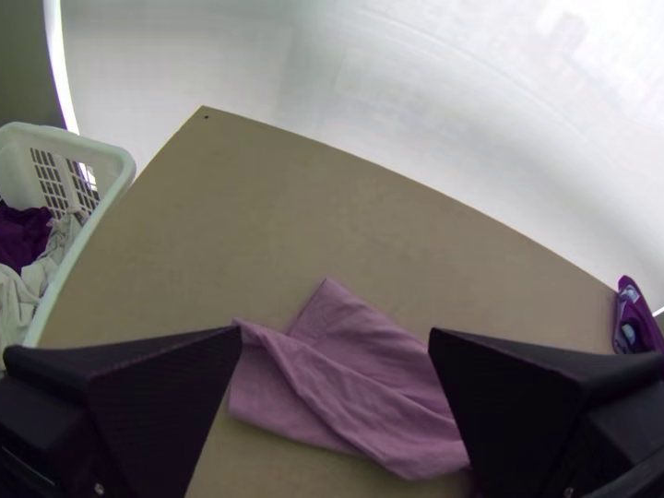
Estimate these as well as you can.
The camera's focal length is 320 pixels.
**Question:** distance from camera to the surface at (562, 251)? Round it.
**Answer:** The surface at (562, 251) sits about 56 cm away.

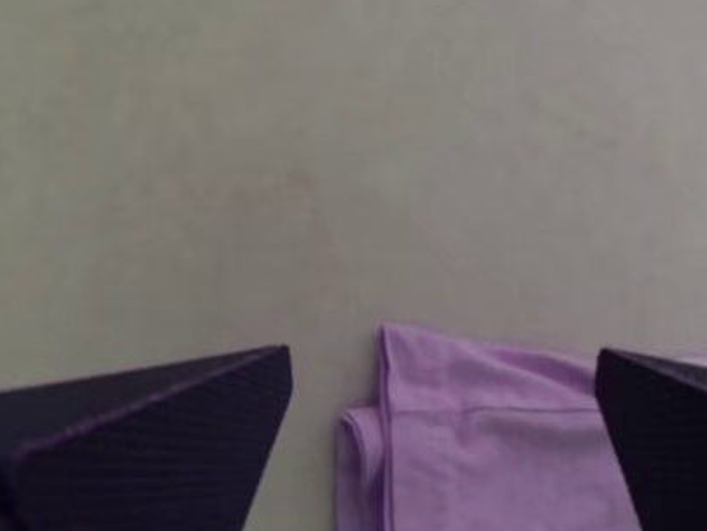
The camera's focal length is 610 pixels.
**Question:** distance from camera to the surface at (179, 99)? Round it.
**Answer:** The surface at (179, 99) sits about 22 cm away.

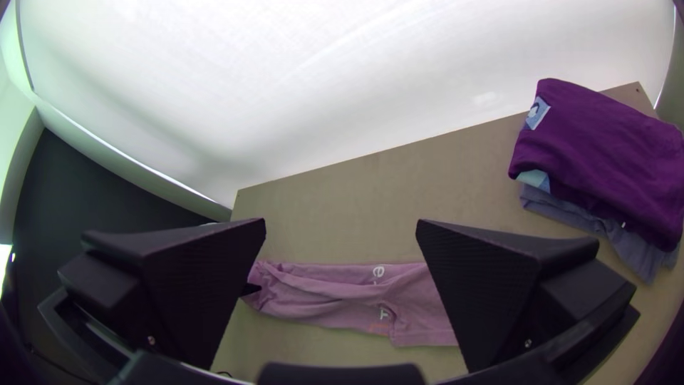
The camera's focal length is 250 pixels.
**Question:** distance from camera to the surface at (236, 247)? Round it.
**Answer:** The surface at (236, 247) sits about 8 cm away.

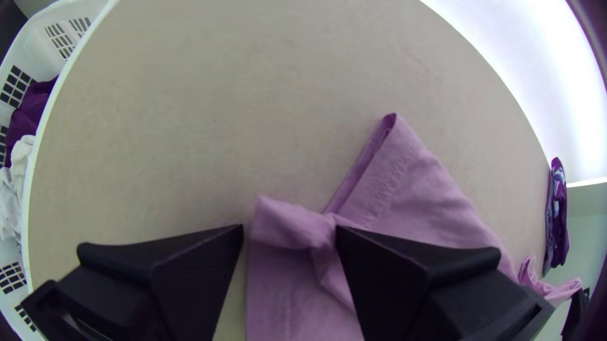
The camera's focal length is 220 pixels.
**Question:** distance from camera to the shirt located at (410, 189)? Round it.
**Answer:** The shirt located at (410, 189) sits about 13 cm away.

